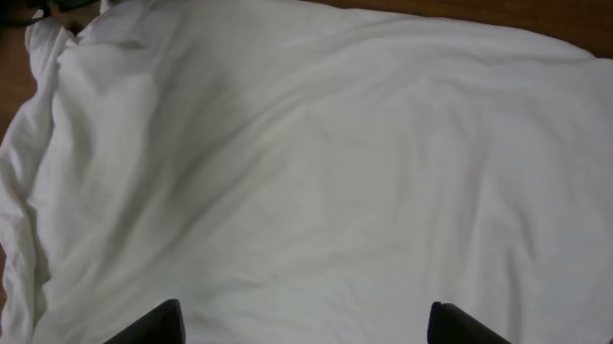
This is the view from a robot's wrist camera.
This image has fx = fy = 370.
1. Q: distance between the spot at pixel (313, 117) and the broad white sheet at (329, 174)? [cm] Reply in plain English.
The distance is about 5.7 cm.
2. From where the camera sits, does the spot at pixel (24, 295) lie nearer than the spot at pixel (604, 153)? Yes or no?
No
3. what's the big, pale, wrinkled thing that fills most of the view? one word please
cloth
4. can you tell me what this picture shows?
a large white cloth lies wrinkled over a brown surface, with two dark gripper tips poking in at the bottom edge.
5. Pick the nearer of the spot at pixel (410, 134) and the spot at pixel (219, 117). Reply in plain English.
The closer one is the spot at pixel (410, 134).
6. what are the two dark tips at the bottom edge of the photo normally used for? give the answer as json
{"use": "gripping and picking up objects"}
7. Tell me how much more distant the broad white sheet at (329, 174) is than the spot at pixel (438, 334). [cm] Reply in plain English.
25.6 cm more distance.
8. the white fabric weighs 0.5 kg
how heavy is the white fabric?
0.5 kg
